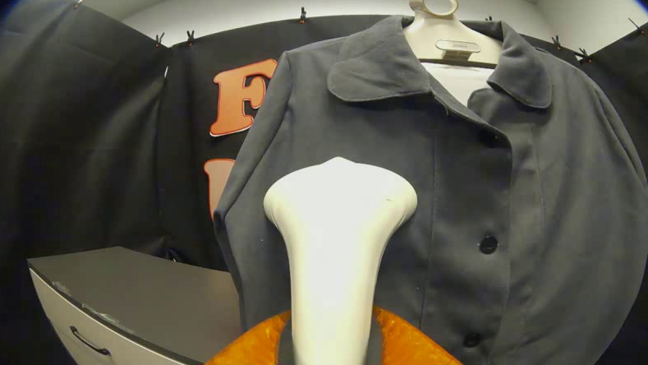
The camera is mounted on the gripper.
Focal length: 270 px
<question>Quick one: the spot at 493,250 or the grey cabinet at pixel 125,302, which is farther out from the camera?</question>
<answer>the grey cabinet at pixel 125,302</answer>
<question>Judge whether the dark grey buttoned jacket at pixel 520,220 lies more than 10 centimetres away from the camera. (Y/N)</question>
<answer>Y</answer>
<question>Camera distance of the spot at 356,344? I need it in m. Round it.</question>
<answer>~0.10 metres</answer>
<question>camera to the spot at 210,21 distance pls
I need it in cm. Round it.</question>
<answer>~111 centimetres</answer>
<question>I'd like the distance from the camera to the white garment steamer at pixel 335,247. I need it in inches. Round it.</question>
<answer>~5 inches</answer>
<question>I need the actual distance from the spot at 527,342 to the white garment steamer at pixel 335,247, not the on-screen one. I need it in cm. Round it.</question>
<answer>~22 centimetres</answer>
